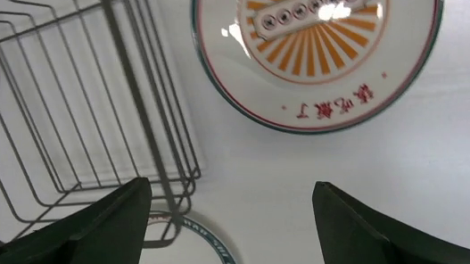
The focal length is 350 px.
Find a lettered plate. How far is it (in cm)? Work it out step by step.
Position in the image: (317, 12)
Edge pixels: (193, 26), (438, 26)
Size in the image = 438 - 193 = 245 px
Physical size ~ 20.7 cm
Depth = focal length * physical size / size in the image = 350 * 20.7 / 245 = 29.6 cm
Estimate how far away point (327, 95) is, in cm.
31.9
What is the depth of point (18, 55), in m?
0.418
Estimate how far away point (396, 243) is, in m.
0.080
